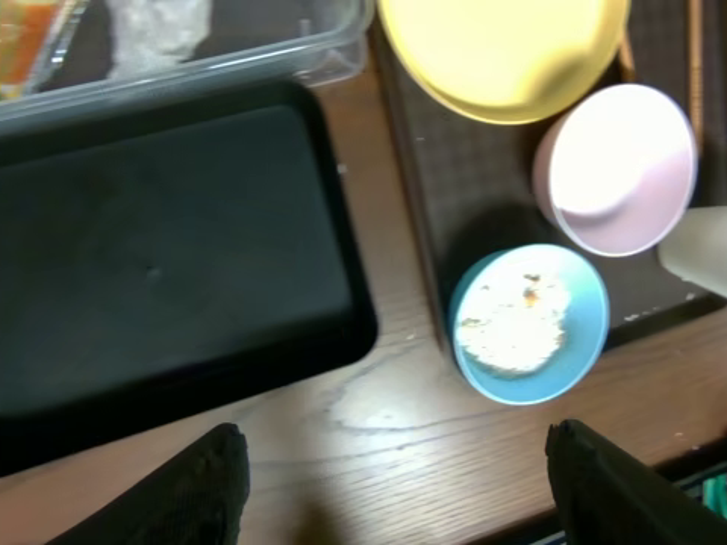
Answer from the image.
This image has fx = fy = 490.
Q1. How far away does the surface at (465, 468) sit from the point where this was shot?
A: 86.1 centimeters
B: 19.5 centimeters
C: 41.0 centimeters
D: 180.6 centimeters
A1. C

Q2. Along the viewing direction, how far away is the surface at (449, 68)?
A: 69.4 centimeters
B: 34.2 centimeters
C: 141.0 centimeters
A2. B

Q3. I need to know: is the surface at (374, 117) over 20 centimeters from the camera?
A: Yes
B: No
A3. A

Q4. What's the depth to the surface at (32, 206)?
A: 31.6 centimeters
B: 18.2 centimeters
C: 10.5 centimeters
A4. A

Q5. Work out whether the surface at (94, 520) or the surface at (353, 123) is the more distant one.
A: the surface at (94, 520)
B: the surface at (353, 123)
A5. B

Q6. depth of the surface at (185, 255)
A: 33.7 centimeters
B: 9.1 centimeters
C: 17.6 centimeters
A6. A

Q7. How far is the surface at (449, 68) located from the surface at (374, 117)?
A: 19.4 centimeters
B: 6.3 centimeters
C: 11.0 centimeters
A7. B

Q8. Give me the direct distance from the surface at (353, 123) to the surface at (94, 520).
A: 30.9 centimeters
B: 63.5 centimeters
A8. A

